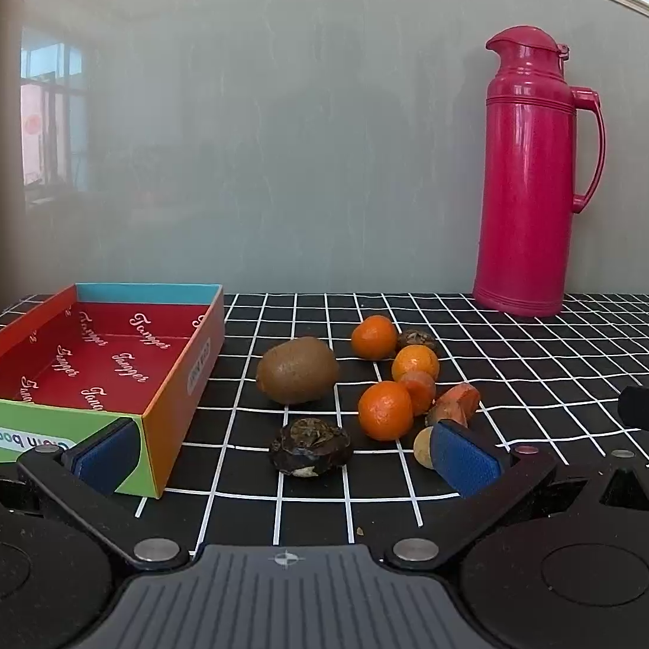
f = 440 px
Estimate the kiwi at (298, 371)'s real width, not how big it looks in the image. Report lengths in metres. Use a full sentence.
The breadth of the kiwi at (298, 371) is about 0.06 metres.
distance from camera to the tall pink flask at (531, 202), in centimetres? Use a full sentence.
The depth of the tall pink flask at (531, 202) is 49 centimetres.
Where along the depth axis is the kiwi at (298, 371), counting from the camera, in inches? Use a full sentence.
From the viewpoint of this photo, the kiwi at (298, 371) is 13 inches away.
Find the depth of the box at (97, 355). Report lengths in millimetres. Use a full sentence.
Relative to the camera, the box at (97, 355) sits at a depth of 413 millimetres.
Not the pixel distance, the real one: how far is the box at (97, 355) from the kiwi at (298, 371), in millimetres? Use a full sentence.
The box at (97, 355) and the kiwi at (298, 371) sit about 215 millimetres from each other.
